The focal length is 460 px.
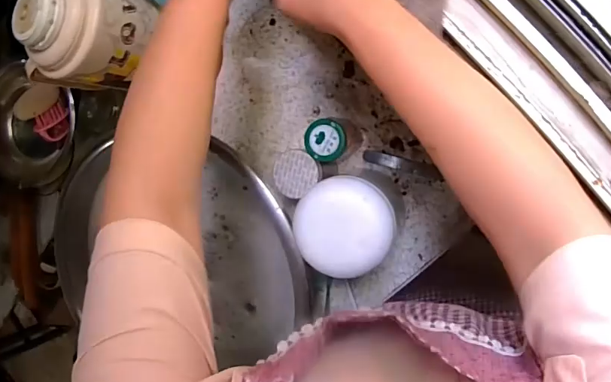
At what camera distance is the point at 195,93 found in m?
0.32

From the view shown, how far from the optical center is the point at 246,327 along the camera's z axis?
24.37 inches

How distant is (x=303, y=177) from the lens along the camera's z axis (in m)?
0.54

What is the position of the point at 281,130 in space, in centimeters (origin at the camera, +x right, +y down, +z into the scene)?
(-3.4, -8.3, 63.6)

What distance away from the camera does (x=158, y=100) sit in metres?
0.30

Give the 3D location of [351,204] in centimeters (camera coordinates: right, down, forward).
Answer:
(4.4, 1.3, 45.2)

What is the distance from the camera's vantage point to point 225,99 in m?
0.66

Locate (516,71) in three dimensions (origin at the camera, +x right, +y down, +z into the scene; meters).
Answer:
(0.177, -0.100, 0.351)

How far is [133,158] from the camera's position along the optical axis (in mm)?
297

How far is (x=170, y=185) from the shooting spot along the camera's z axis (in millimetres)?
299

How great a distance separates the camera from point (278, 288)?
60.4 cm

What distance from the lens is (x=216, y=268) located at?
638mm
